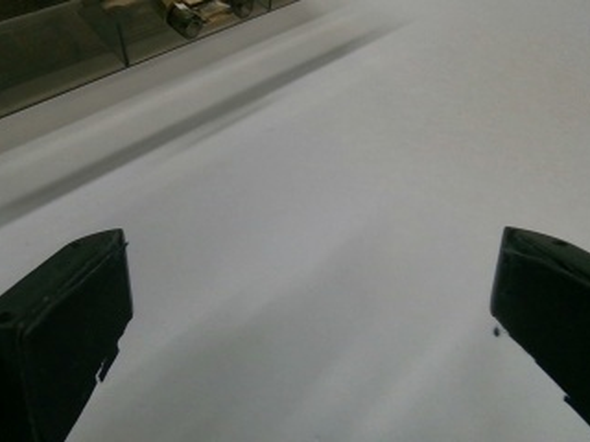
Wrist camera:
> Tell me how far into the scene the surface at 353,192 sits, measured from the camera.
About 0.170 metres.
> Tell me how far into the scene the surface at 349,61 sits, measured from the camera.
About 0.223 metres.
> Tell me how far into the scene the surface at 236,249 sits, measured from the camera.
About 0.148 metres.
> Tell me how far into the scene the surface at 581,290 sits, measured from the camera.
About 0.071 metres.
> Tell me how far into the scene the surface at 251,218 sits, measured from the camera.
About 0.156 metres.
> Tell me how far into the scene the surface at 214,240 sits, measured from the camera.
About 0.149 metres.
